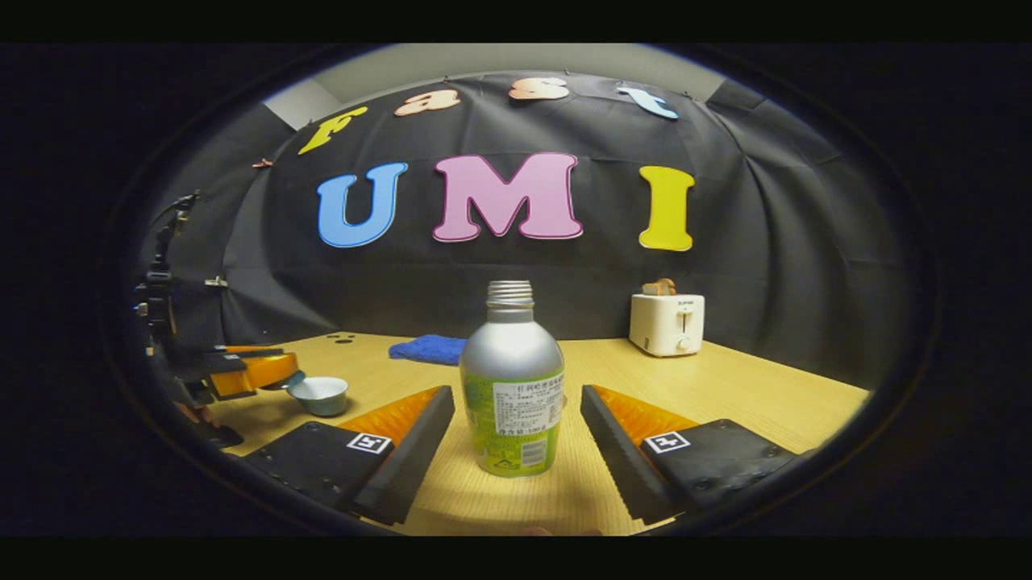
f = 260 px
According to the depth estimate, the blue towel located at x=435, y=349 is 20.3 inches from the camera.
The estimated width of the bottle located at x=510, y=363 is 2.5 inches.
